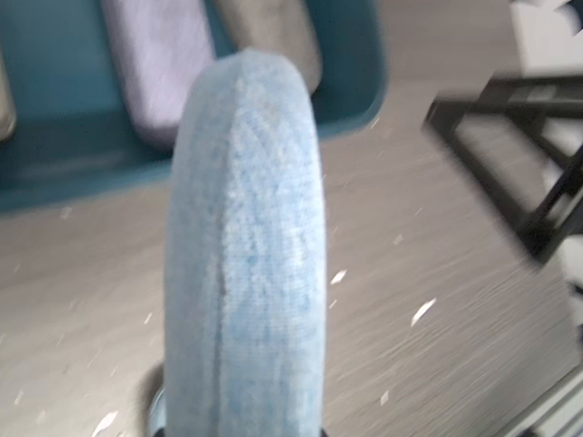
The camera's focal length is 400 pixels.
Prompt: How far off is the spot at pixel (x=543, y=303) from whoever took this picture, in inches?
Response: Close to 21.8 in.

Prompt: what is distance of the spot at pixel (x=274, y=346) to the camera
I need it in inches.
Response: Roughly 2.4 in.

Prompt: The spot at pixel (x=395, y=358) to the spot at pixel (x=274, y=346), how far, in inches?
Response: 14.3 in

